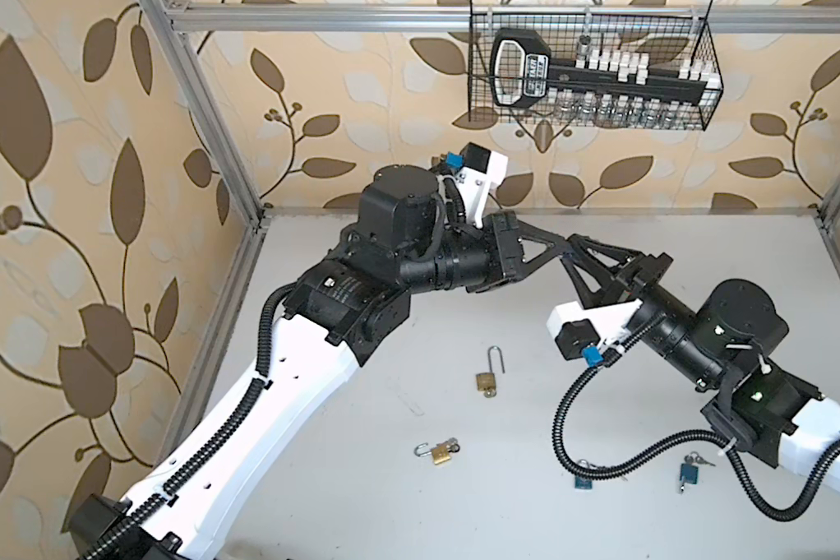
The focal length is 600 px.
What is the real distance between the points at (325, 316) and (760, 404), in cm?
39.4
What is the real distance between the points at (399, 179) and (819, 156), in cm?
96.1
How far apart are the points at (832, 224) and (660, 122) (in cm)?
57.8
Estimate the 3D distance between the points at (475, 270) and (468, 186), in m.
0.092
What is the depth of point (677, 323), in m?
0.595
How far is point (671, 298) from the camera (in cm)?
61.3
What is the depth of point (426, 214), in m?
0.519
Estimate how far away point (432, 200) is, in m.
0.516
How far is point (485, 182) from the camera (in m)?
0.613
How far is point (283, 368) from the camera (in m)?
0.464
